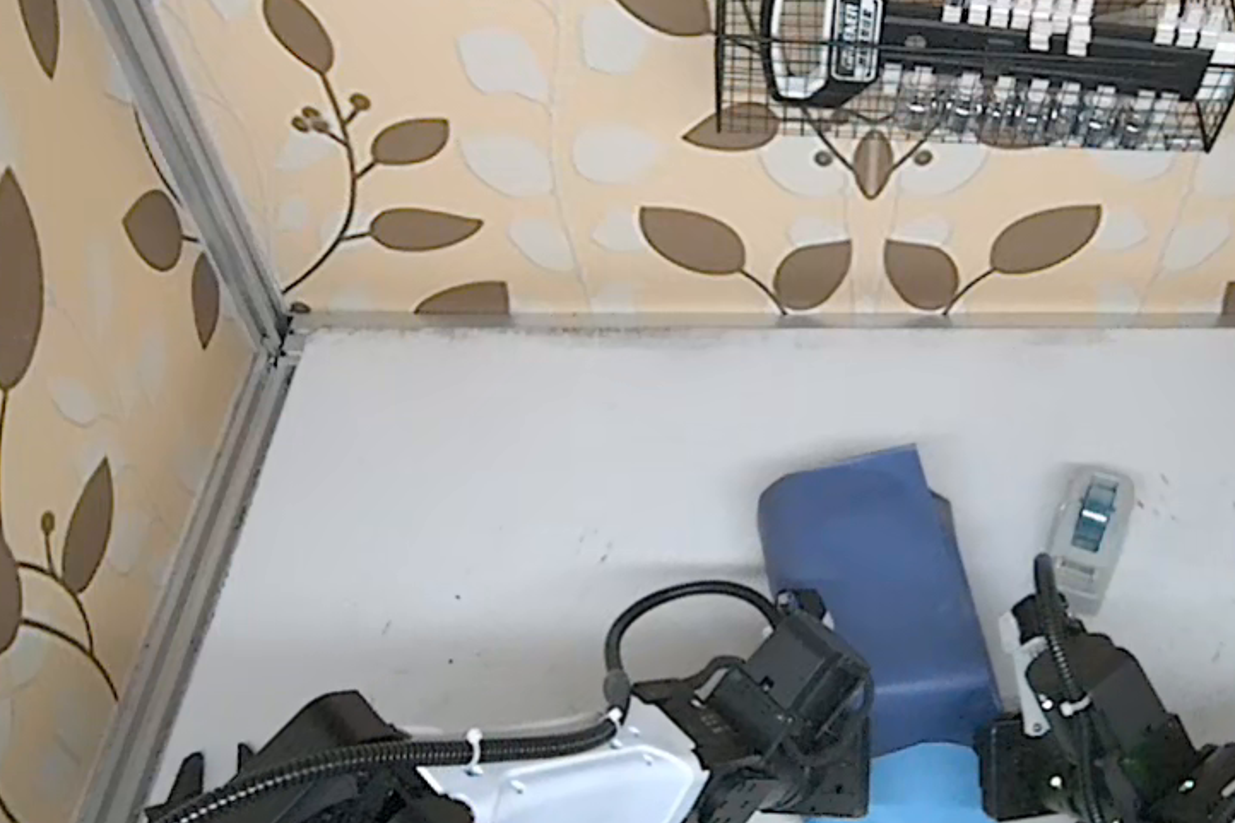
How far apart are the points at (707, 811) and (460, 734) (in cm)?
18.4
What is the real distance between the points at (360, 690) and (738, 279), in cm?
76.5
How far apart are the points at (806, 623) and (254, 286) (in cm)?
76.1
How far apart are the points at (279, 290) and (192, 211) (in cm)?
13.5
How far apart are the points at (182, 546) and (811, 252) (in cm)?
63.2
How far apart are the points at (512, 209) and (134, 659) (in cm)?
50.6
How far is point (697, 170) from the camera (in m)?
1.123
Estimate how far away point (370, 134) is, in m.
1.105
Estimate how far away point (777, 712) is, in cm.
70.9
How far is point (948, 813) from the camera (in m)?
0.915
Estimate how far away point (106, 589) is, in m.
0.990
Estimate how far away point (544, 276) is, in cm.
122.6
